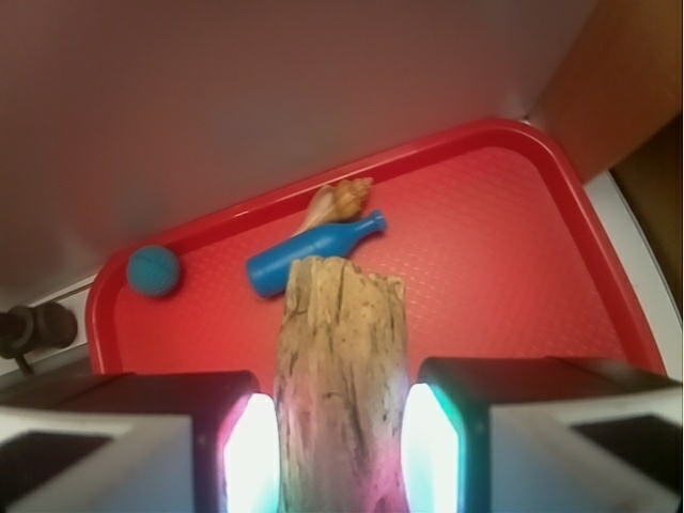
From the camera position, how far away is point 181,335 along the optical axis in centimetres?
29.8

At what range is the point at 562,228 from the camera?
276 mm

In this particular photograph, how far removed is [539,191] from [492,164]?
0.044 metres

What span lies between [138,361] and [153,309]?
4.6 cm

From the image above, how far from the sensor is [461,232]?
0.286 metres

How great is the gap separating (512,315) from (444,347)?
0.192 ft

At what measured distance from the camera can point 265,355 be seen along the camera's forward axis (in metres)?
0.285

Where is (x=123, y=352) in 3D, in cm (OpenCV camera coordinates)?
(-17.6, 7.9, 30.1)

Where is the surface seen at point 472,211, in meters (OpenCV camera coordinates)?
(0.121, -0.041, 0.287)

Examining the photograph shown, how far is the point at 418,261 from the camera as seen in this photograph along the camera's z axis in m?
0.285

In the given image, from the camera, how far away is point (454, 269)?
0.916 ft

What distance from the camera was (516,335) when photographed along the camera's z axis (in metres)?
0.265

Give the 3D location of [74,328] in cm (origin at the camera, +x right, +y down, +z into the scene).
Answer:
(-23.3, 6.2, 31.4)

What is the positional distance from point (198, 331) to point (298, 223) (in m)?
0.125

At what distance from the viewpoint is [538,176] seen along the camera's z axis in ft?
0.938

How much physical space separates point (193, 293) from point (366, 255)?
151 millimetres

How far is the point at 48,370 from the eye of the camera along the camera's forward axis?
0.313 m

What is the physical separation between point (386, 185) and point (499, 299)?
129mm
